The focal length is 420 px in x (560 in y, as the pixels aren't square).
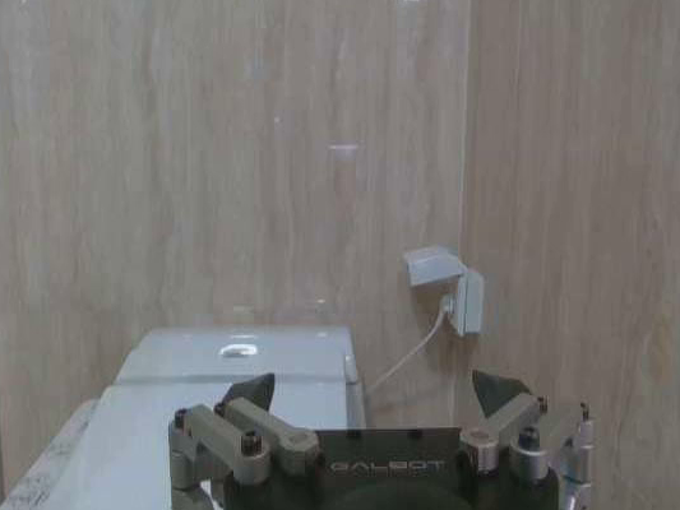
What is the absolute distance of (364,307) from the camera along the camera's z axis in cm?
98.9

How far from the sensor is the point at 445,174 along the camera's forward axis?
0.97m

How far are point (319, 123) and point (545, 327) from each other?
1.888ft

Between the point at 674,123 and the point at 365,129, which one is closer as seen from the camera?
the point at 674,123

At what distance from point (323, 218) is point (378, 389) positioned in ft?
1.10

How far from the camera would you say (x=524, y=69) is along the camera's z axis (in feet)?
2.25

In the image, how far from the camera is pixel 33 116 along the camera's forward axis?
35.91 inches

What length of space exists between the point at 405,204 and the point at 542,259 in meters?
0.40

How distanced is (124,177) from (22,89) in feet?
0.79

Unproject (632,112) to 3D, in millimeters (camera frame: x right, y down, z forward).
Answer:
(323, -118, 441)

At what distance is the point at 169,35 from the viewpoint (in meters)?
0.91

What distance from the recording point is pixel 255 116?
93.2 centimetres

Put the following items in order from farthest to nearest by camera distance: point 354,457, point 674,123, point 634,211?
1. point 634,211
2. point 674,123
3. point 354,457

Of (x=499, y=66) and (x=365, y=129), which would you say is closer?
(x=499, y=66)

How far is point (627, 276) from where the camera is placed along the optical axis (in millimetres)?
442

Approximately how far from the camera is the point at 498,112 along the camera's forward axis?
786 mm

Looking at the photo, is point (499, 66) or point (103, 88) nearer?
point (499, 66)

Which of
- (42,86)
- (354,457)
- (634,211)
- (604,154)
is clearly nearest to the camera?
(354,457)

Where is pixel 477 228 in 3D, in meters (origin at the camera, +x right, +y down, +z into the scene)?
(0.298, -0.043, 0.880)

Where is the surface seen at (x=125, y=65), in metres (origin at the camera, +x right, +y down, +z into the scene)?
(-0.458, -0.305, 0.908)

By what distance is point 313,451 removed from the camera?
0.418ft

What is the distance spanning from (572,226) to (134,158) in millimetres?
864

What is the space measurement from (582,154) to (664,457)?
11.17 inches
